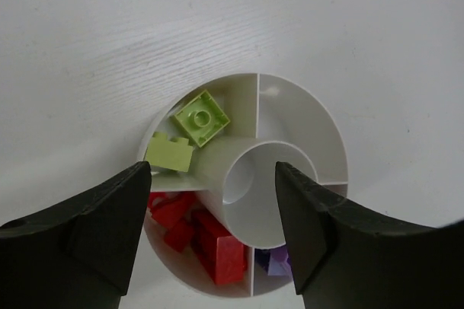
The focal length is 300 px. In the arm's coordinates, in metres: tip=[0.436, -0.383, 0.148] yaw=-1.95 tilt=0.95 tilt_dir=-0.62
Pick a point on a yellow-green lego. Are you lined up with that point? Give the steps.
Yellow-green lego: at (171, 154)
Where the gripper would land if lowered straight down: (187, 161)
Gap right in the picture: about -0.012 m
Gap up in the picture: about 0.005 m
Picture right, in the arm's axes = (cos(yaw), sin(yaw)) = (cos(-1.95), sin(-1.95)) = (-0.370, -0.929)
Picture up, in the arm's axes = (-sin(yaw), cos(yaw)) = (0.929, -0.370)
Move = gap right * picture right + gap up * picture up = -0.012 * (-0.370, -0.929) + 0.005 * (0.929, -0.370) = (0.009, 0.009) m
Target = tip + move = (0.436, -0.383) + (0.009, 0.009) = (0.445, -0.374) m
Distance to move = sqrt(0.009^2 + 0.009^2) = 0.013 m
Lined up (within 0.02 m)? 0.013 < 0.02, so yes
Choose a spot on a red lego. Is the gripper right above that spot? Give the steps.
Red lego: at (219, 251)
Where the gripper would land if lowered straight down: (187, 161)
Gap right in the picture: about 0.013 m
Gap up in the picture: about -0.055 m
Picture right, in the arm's axes = (cos(yaw), sin(yaw)) = (cos(-1.95), sin(-1.95)) = (-0.370, -0.929)
Picture up, in the arm's axes = (-sin(yaw), cos(yaw)) = (0.929, -0.370)
Move = gap right * picture right + gap up * picture up = 0.013 * (-0.370, -0.929) + (-0.055) * (0.929, -0.370) = (-0.056, 0.008) m
Target = tip + move = (0.436, -0.383) + (-0.056, 0.008) = (0.380, -0.375) m
Distance to move = sqrt((-0.056)^2 + 0.008^2) = 0.057 m
Lined up (within 0.02 m)? 0.057 >= 0.02, so no
